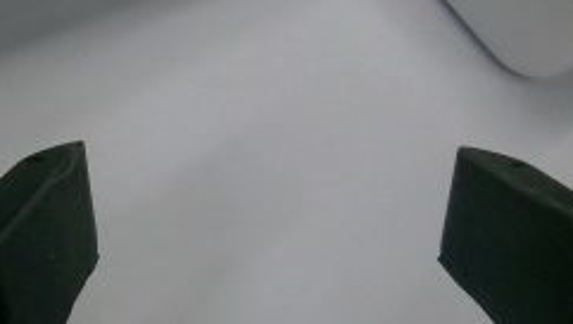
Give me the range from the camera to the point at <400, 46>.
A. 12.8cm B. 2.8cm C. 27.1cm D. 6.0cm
C. 27.1cm
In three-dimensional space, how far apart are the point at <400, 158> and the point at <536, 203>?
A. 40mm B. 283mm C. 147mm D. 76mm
C. 147mm
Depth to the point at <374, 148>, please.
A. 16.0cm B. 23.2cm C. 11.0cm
B. 23.2cm
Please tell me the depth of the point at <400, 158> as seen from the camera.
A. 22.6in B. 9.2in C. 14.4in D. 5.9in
B. 9.2in
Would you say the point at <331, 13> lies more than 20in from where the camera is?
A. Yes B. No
B. No
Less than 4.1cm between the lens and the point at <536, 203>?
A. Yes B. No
B. No
